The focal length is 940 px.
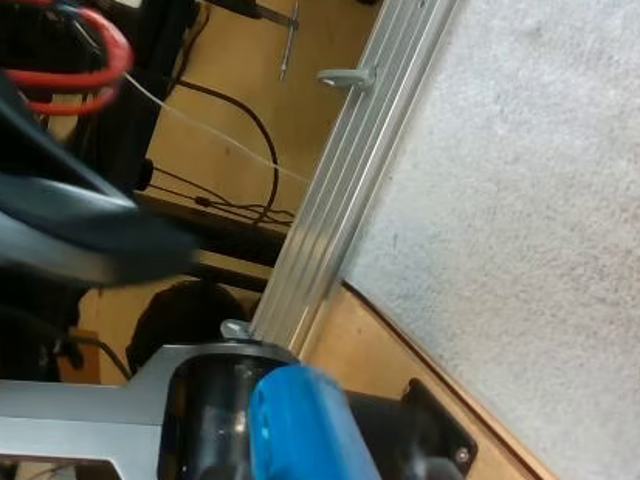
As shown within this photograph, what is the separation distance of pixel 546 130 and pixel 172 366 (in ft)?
0.802

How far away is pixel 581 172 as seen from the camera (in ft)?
1.653

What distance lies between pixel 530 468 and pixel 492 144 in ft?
0.648

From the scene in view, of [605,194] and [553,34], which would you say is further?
[553,34]

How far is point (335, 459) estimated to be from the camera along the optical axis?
0.347 ft

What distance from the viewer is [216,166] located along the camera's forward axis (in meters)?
2.464

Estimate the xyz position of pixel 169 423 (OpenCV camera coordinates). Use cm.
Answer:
(-7.8, 9.6, 48.9)

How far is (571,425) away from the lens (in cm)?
46.5

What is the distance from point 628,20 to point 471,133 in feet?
0.406

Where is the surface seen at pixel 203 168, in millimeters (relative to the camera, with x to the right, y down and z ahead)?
(-313, -194, 2531)

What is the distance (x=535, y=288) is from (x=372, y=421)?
113 millimetres

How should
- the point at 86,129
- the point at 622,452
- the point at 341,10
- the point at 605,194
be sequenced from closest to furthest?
the point at 622,452, the point at 605,194, the point at 86,129, the point at 341,10

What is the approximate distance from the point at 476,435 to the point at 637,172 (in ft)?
0.541

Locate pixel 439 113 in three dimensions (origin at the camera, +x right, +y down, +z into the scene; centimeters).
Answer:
(7.9, -8.4, 63.3)

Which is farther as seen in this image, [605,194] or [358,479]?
[605,194]

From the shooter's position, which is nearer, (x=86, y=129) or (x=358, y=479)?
(x=358, y=479)

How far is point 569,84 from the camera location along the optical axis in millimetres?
531

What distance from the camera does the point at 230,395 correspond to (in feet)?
1.527

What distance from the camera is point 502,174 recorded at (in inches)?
22.04

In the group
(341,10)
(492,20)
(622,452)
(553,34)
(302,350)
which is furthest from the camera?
(341,10)

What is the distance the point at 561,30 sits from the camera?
0.548 m

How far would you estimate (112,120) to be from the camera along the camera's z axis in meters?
1.186

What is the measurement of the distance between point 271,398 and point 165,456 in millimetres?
358
